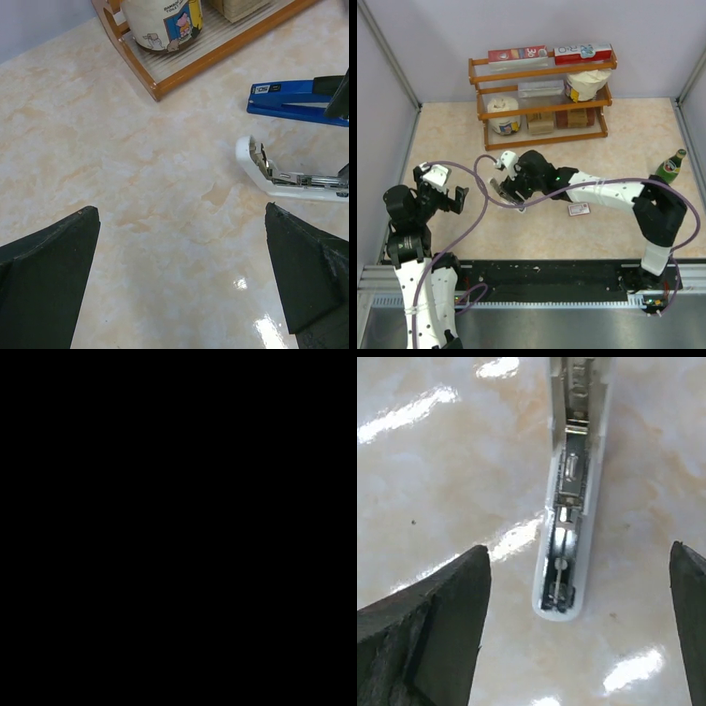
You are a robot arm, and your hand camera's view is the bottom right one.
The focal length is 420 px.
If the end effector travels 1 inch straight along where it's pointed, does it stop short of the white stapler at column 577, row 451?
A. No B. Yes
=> B
